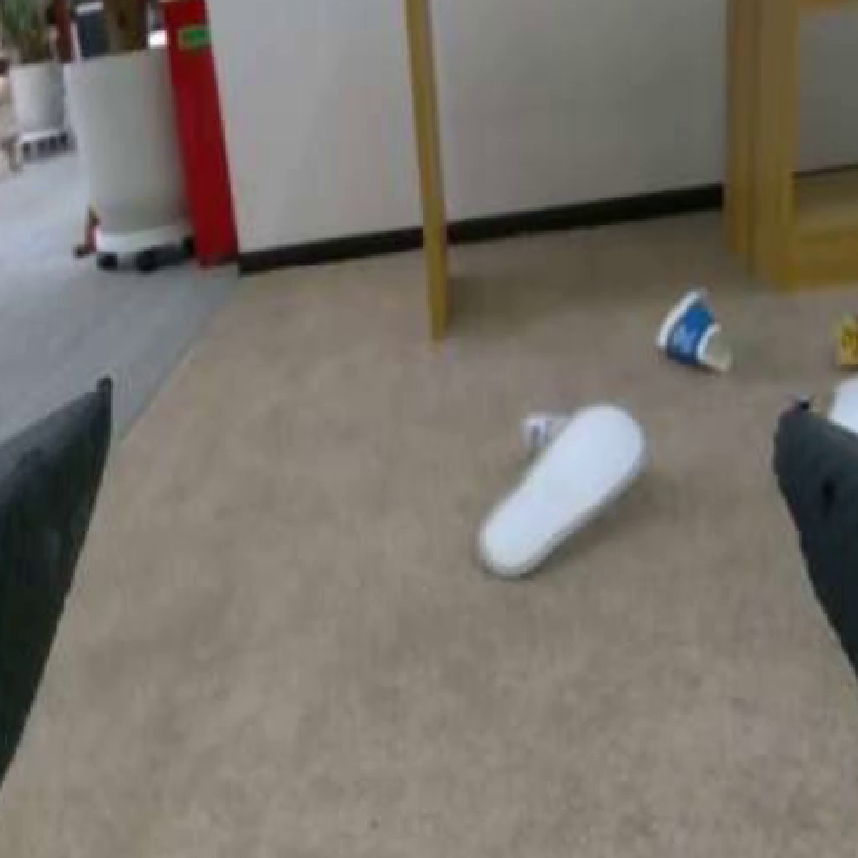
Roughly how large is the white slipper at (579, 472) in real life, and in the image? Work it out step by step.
Actual span ~ 23.5 cm
Endpoints: (491, 570), (630, 417)
Span in the image = sqrt((630 - 491)**2 + (570 - 417)**2) = 207 px
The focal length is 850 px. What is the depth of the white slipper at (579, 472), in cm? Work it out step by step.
Depth = focal length * actual span / span in the image = 850 * 23.5 / 207 = 96.5 cm
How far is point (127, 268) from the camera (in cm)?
252.8
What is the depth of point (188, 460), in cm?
136.4
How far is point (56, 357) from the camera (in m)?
1.922
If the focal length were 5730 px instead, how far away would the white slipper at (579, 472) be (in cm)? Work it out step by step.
Depth = focal length * actual span / span in the image = 5730 * 23.5 / 207 = 650.5 cm
